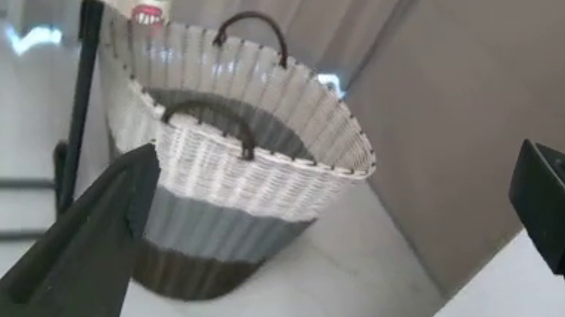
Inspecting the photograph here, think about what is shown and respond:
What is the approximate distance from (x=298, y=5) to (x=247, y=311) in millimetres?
1062

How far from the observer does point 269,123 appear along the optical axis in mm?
1054

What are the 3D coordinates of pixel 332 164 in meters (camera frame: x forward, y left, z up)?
(0.943, -0.101, -0.011)

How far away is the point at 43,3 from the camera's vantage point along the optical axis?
1371 millimetres

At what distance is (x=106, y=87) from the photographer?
815mm

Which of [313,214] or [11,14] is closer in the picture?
[313,214]

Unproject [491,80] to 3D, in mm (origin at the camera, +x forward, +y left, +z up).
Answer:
(1257, -565, 211)

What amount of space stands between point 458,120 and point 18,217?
1.124m

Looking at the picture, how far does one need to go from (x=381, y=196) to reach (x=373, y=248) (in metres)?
0.240

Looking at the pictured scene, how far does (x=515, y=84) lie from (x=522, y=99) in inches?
1.79

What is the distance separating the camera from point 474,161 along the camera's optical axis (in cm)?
128.0

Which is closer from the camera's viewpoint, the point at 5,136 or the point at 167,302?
the point at 167,302

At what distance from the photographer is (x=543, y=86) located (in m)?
1.139

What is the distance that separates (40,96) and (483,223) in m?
1.225

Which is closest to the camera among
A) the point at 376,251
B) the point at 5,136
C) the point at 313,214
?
the point at 313,214

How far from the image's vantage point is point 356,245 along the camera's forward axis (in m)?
1.329

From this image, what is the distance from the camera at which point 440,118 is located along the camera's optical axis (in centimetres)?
138.8

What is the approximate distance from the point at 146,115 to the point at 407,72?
101.4cm

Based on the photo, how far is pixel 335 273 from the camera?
122.4cm

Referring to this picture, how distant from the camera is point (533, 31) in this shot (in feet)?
3.843

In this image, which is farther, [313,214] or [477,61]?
[477,61]

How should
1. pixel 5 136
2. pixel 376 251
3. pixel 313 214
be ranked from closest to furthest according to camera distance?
pixel 313 214 < pixel 5 136 < pixel 376 251

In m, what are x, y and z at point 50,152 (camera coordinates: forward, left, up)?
(1.161, 0.554, 0.014)
